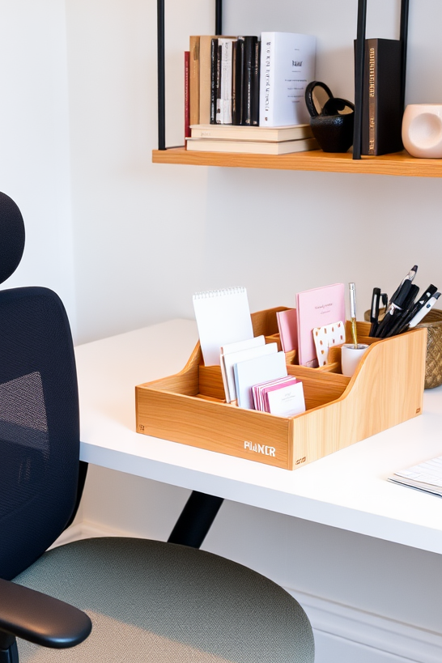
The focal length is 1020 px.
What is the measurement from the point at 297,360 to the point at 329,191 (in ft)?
1.87

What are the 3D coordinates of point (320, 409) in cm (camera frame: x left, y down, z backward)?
(-14, 11, -146)

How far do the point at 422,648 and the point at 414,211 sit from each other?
2.99 feet

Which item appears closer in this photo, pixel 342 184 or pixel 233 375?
pixel 233 375

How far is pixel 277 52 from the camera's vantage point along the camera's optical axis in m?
1.92

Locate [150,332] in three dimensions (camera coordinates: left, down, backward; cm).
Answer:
(15, 0, -225)

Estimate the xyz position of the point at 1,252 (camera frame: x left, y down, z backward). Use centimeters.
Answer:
(30, -11, -140)

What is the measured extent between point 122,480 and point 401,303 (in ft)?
3.73

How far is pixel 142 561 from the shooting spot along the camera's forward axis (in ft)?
5.36

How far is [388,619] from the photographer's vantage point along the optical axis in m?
2.20

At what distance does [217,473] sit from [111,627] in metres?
0.27

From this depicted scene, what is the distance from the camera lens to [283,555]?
2.34 meters

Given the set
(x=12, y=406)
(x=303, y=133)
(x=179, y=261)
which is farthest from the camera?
(x=179, y=261)

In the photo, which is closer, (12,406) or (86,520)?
(12,406)

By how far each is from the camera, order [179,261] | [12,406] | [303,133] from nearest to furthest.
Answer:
1. [12,406]
2. [303,133]
3. [179,261]

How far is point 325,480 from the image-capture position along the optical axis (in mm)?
1399

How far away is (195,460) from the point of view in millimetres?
1475

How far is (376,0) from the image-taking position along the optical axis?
1.98 metres

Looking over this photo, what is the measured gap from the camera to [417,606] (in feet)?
7.06

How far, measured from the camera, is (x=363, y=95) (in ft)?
5.93

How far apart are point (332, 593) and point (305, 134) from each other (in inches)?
39.6

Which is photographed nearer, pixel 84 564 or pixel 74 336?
pixel 84 564

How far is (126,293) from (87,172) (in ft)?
1.03
